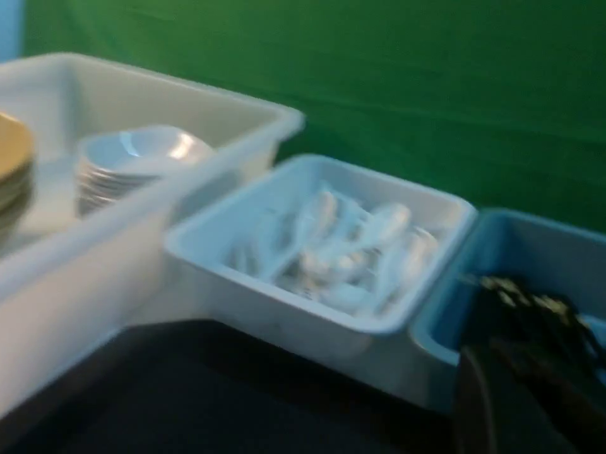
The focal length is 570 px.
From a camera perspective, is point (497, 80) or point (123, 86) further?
point (123, 86)

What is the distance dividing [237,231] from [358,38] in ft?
0.88

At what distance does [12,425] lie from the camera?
39.6 cm

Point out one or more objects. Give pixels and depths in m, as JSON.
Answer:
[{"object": "chopstick bin", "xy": [569, 265], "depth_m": 0.615}]

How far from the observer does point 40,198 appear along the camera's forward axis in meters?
0.71

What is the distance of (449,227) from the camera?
0.61 metres

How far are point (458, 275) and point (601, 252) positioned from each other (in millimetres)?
190

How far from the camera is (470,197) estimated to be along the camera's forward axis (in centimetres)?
67.3

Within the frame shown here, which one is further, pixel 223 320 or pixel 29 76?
pixel 29 76

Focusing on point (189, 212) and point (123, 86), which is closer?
point (189, 212)

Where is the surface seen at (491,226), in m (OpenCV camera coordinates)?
(0.198, -0.001, 0.608)

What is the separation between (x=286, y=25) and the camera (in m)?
0.70

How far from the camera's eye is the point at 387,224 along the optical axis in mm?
586

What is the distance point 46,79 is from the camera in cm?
79.5

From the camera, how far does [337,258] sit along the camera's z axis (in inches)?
20.54

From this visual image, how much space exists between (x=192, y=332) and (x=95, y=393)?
0.11 m

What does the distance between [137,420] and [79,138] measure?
55.3 centimetres

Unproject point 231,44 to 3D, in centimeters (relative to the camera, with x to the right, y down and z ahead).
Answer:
(-9.2, -23.8, 74.8)
